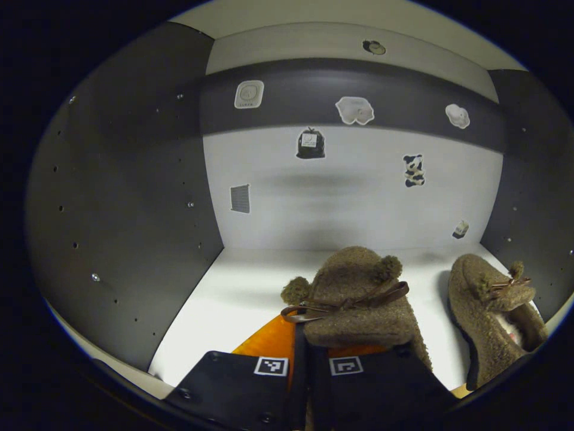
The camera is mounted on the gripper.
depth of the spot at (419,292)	190 millimeters
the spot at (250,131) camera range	235 millimeters
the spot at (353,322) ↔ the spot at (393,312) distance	26 millimeters
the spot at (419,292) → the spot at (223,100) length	403 millimeters
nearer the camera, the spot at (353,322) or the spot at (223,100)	the spot at (353,322)
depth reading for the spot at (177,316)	185 millimeters
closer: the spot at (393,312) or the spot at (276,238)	the spot at (393,312)
